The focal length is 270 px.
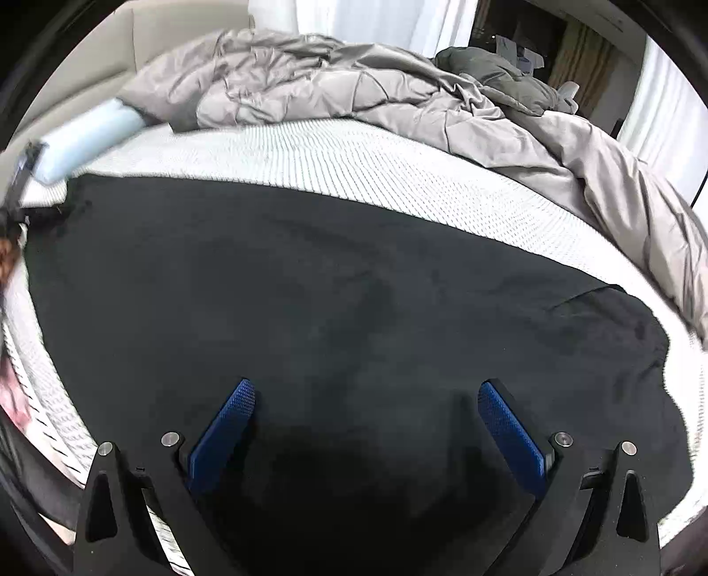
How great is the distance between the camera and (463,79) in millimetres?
441

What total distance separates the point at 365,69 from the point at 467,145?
327mm

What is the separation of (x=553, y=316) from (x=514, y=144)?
0.433 meters

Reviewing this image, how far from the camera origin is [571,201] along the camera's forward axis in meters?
0.388

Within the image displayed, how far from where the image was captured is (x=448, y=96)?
462 mm

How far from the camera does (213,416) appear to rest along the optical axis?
0.253ft

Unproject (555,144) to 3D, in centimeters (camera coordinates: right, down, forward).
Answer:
(40.4, -32.6, 38.2)

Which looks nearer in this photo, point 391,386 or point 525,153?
point 391,386

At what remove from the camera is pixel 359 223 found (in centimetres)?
20.8

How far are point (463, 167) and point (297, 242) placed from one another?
369mm

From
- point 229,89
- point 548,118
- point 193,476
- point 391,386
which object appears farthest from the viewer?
point 229,89

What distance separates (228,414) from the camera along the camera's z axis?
0.083 m

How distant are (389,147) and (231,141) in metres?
0.297

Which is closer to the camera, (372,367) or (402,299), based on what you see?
(372,367)

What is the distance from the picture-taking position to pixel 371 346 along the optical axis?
13.6 centimetres

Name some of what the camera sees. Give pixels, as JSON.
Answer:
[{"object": "mattress", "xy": [398, 177]}, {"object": "pants", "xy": [332, 288]}, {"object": "pillow", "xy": [84, 138]}]

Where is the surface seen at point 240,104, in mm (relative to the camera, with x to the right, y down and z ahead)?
(-281, -455, 456)

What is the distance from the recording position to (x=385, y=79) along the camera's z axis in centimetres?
47.5
